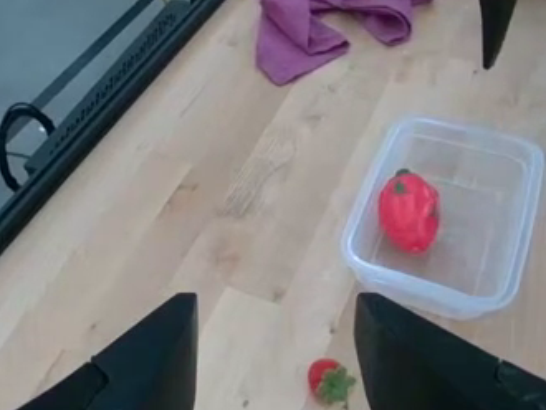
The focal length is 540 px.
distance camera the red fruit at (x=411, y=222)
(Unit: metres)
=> roughly 0.402 metres
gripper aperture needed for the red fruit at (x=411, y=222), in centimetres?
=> roughly 4.3 centimetres
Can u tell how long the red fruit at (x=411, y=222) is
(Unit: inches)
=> roughly 2.5 inches
